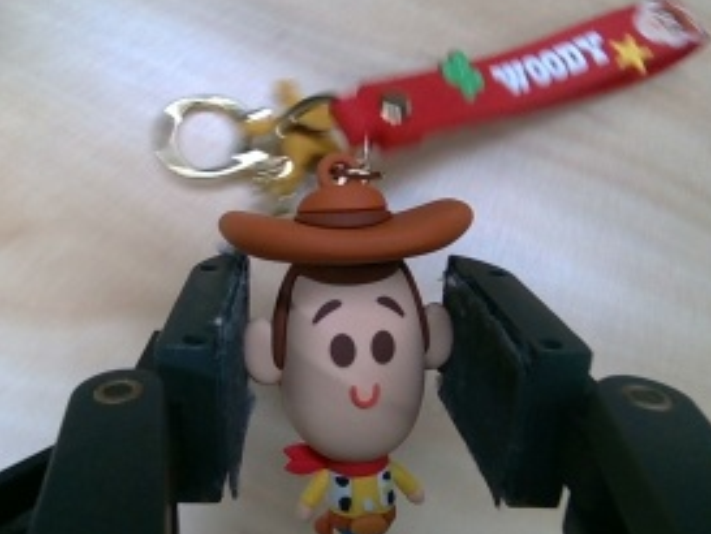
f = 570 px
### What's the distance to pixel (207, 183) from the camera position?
0.144 m.

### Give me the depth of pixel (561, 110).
0.164 m.

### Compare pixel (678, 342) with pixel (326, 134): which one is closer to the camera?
Pixel (326, 134).

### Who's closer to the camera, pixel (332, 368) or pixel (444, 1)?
Pixel (332, 368).

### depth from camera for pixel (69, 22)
0.144 m.

